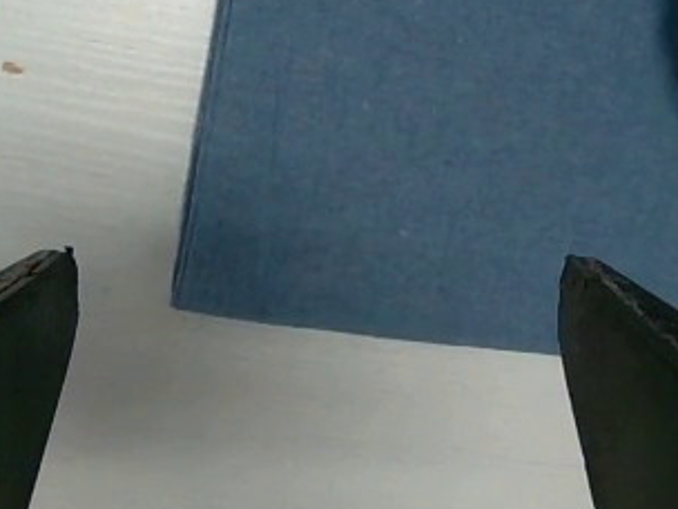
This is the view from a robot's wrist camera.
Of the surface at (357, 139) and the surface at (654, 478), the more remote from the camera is the surface at (357, 139).
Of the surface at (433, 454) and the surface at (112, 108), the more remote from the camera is the surface at (433, 454).
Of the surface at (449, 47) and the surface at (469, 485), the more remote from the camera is the surface at (469, 485).
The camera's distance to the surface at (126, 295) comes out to 12 inches.
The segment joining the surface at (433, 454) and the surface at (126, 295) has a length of 5 inches.
